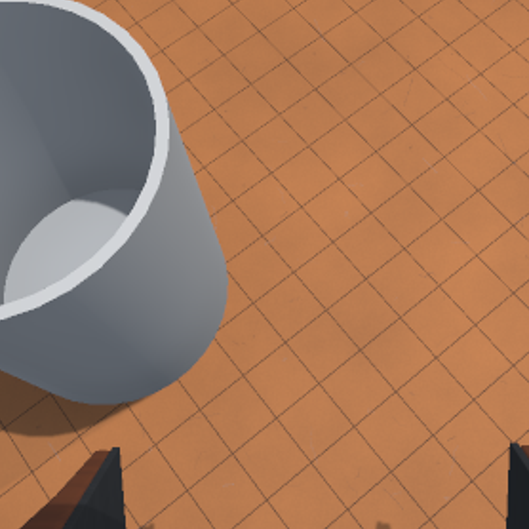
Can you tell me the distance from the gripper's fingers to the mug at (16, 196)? Approximately 6.5in.
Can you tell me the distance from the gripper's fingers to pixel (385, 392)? Approximately 4.6in.
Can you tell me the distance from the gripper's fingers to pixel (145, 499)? Approximately 4.8in.
